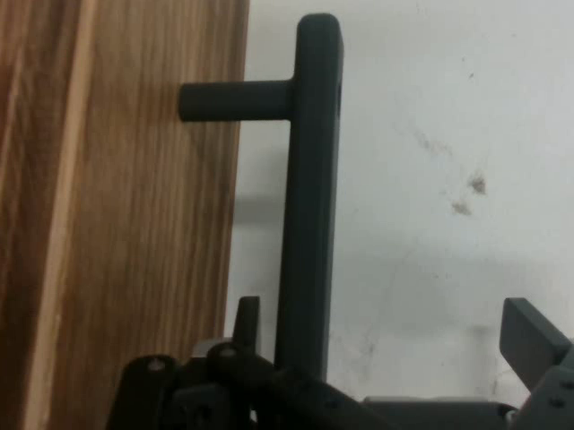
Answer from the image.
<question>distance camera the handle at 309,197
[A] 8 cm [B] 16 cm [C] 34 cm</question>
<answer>B</answer>
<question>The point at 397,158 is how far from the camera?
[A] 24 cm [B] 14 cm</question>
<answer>A</answer>
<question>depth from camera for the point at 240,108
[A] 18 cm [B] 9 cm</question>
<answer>A</answer>
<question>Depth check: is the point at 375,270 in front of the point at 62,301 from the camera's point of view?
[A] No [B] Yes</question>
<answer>A</answer>
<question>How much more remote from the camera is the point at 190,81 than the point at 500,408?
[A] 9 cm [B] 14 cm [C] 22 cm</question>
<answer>A</answer>
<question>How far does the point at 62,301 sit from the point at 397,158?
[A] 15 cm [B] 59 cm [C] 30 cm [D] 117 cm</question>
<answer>A</answer>
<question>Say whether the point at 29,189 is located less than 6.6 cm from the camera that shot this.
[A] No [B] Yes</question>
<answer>A</answer>
